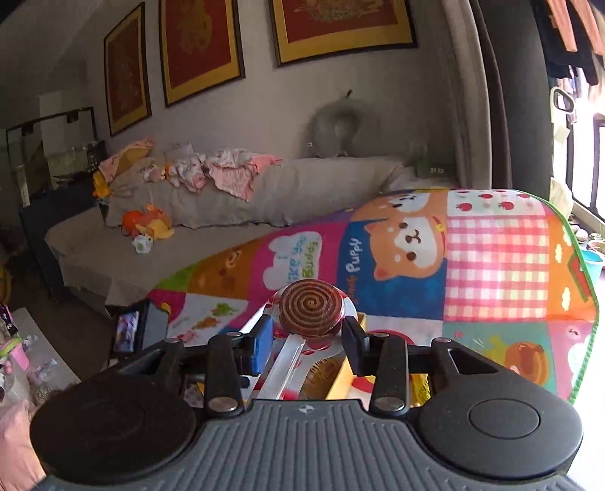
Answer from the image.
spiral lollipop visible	yep
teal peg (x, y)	no teal peg in view
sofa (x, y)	<227, 212>
